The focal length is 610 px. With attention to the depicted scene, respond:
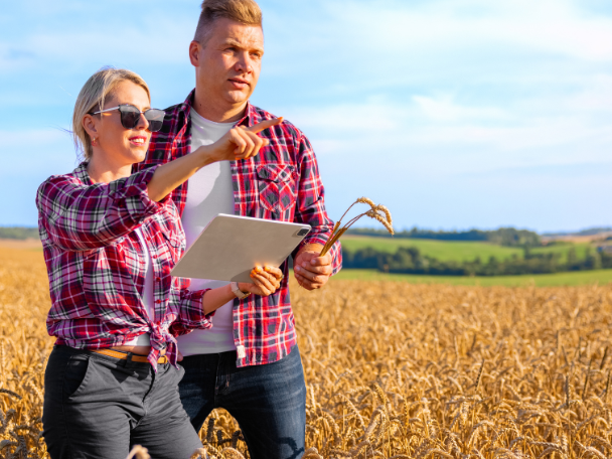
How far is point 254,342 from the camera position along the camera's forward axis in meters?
2.88

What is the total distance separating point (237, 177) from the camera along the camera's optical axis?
298 cm

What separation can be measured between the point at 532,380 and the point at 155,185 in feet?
12.2

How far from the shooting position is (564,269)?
138 ft

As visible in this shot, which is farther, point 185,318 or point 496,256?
point 496,256

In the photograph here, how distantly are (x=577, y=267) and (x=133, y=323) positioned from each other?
44.7 metres

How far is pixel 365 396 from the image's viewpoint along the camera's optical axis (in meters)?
3.89

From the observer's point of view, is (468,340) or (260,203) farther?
(468,340)

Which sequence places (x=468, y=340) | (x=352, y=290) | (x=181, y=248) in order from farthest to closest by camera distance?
1. (x=352, y=290)
2. (x=468, y=340)
3. (x=181, y=248)

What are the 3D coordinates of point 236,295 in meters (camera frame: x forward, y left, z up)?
(2.70, 0.31, -0.29)

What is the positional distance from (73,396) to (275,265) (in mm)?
937

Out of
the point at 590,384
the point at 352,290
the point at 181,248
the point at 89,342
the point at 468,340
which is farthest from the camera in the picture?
the point at 352,290

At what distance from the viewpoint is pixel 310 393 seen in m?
3.88

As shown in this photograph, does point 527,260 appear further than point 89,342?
Yes

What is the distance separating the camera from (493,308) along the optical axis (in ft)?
36.8

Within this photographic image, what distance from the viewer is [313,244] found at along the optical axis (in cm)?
293

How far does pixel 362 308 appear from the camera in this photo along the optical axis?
32.0 feet

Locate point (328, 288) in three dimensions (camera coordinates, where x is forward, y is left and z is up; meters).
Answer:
(15.36, -0.56, -1.48)

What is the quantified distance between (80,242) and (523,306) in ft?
32.3

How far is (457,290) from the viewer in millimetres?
17493

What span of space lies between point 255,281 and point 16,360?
371cm

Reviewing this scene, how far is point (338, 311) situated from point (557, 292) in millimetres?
8804

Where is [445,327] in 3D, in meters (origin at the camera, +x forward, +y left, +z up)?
(7.46, -1.69, -1.19)
